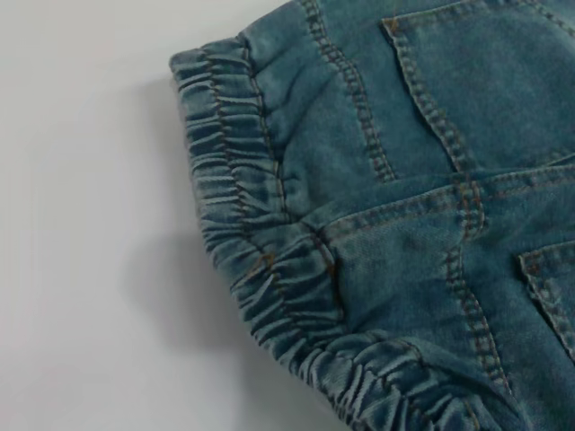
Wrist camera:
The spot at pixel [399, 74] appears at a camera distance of 313 mm.
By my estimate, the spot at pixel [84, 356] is 238 mm from the camera.
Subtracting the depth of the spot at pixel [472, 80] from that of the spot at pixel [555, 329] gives -59 mm.
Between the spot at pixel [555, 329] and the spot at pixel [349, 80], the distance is 164 mm.
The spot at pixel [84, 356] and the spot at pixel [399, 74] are 220 mm apart.
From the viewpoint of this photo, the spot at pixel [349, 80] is 304 mm away.
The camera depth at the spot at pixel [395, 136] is 297 mm.
